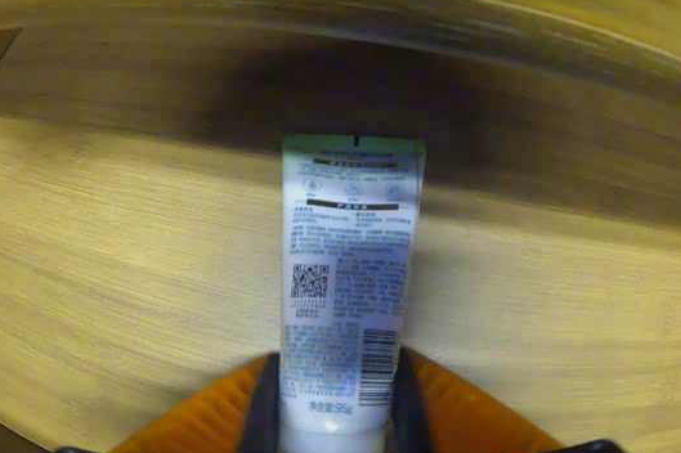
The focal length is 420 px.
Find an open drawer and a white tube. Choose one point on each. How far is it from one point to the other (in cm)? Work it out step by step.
Open drawer: at (70, 285), depth ≈ 15.6 cm
White tube: at (346, 285), depth ≈ 12.3 cm
Difference across the image ≈ 12.2 cm
Depth difference = 15.6 − 12.3 = 3.3 cm
Straight-line distance = √(difference across the image² + depth difference²) = √(12.2² + 3.3²) = 12.6 cm
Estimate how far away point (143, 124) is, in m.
0.17
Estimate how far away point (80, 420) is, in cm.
14.1
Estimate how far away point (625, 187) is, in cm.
16.8
